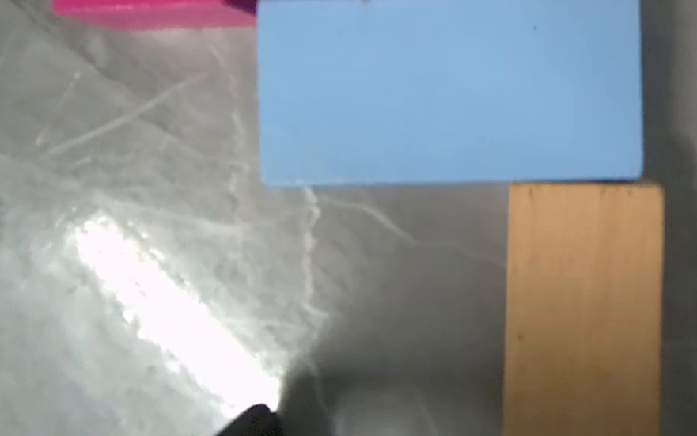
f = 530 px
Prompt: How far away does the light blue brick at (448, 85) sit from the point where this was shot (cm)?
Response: 7.8 centimetres

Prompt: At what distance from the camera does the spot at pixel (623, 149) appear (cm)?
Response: 7.1 centimetres

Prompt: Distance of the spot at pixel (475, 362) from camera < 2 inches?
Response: nope

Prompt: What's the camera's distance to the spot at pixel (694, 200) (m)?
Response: 0.081 metres

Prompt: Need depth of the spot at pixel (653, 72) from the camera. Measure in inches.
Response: 3.2 inches

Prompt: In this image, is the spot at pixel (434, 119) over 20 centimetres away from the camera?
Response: nope

